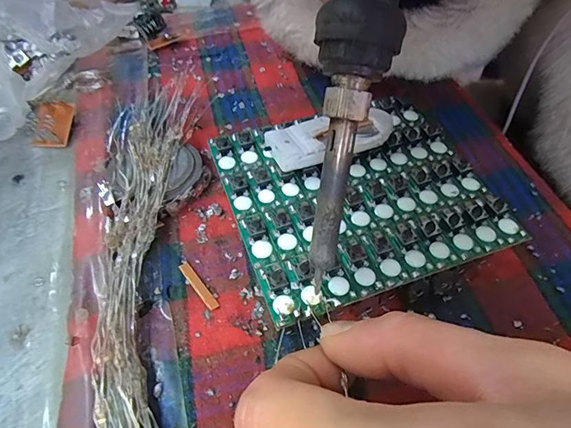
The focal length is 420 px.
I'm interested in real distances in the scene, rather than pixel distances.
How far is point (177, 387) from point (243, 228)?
5.6 centimetres

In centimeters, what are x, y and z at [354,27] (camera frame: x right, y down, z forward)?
(1.7, -4.6, 10.3)

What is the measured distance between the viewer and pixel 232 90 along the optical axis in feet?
0.734

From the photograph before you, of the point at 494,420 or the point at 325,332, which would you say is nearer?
the point at 494,420

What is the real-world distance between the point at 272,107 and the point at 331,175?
4.21 inches

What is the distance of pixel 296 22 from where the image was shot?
0.199m

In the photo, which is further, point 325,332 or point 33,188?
point 33,188

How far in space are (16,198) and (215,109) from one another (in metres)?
0.099

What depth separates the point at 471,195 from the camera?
6.25 inches

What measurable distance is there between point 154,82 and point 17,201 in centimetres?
9.2

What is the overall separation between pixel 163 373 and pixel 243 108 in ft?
0.442

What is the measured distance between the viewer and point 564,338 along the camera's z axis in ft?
0.453

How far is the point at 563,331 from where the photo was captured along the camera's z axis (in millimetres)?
139

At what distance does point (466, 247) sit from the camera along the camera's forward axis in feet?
0.473

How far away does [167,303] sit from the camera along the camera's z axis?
0.481 feet

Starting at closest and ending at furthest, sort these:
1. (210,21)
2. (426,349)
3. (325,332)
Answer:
(426,349) → (325,332) → (210,21)

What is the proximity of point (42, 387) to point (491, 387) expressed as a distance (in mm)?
130

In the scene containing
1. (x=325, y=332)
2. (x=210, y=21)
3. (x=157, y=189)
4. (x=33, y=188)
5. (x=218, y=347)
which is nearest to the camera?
(x=325, y=332)

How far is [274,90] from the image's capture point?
22.5 centimetres

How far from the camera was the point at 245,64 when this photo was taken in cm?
23.9

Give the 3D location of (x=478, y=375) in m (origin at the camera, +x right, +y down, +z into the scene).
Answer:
(0.039, 0.033, 0.084)

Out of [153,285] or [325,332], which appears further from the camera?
[153,285]

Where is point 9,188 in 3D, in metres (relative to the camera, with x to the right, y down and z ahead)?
(-0.122, -0.011, 0.185)
